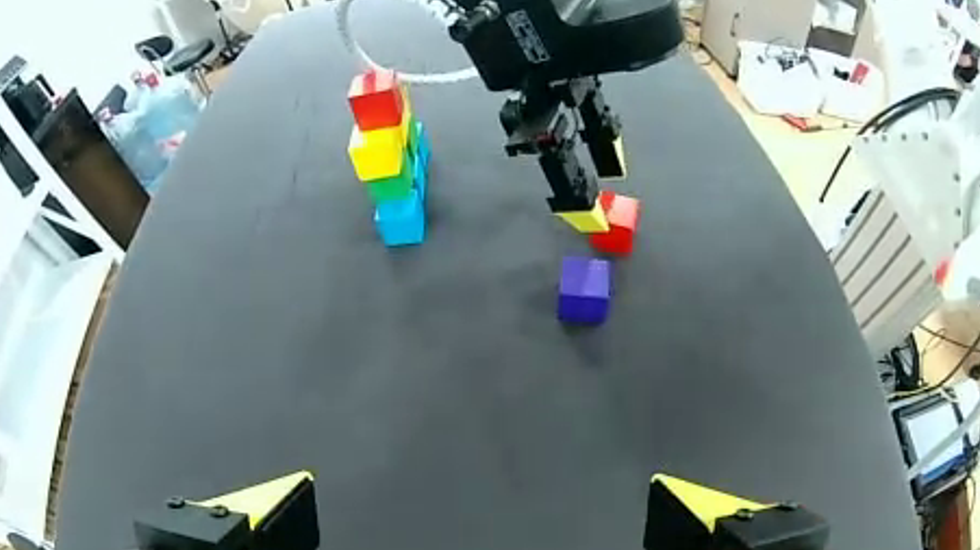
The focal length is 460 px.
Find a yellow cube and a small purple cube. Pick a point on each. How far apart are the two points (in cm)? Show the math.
Yellow cube: pixel (379, 151), depth: about 28.4 cm
Small purple cube: pixel (585, 277), depth: about 28.0 cm
Gap in the image plane: about 15.7 cm
Depth gap = 28.4 - 28.0 = 0.4 cm
Total distance = sqrt(gap in the image plane^2 + depth gap^2) = sqrt(15.7^2 + 0.4^2) = 15.7 cm
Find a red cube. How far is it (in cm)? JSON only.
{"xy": [379, 96], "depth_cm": 26.6}
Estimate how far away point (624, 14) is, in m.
0.170
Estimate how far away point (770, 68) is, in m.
1.437
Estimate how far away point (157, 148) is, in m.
1.664
